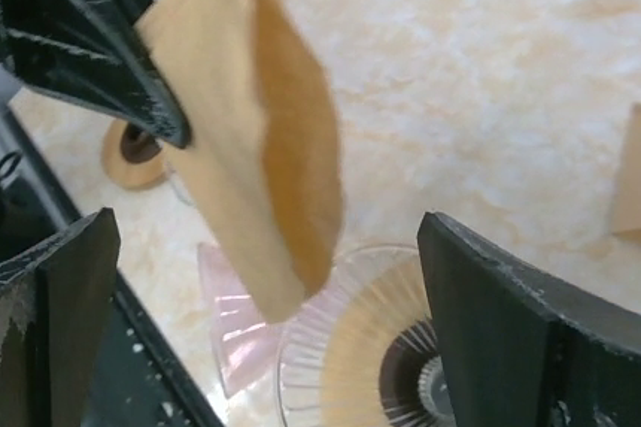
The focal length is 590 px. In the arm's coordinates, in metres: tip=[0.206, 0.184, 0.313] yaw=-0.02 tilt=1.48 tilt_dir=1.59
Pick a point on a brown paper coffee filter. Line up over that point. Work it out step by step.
Brown paper coffee filter: at (258, 167)
Where the gripper would land: (415, 369)
Gap right in the picture: about -0.002 m
Gap up in the picture: about 0.017 m
Picture right, in the arm's axes = (cos(yaw), sin(yaw)) = (cos(-0.02), sin(-0.02)) = (1.000, -0.020)
Picture up, in the arm's axes = (-sin(yaw), cos(yaw)) = (0.020, 1.000)
Move = gap right * picture right + gap up * picture up = -0.002 * (1.000, -0.020) + 0.017 * (0.020, 1.000) = (-0.002, 0.017) m
Target = tip + move = (0.206, 0.184) + (-0.002, 0.017) = (0.204, 0.201) m
Distance to move = sqrt((-0.002)^2 + 0.017^2) = 0.017 m
Already lined up (within 0.02 m)? 0.017 < 0.02, so yes
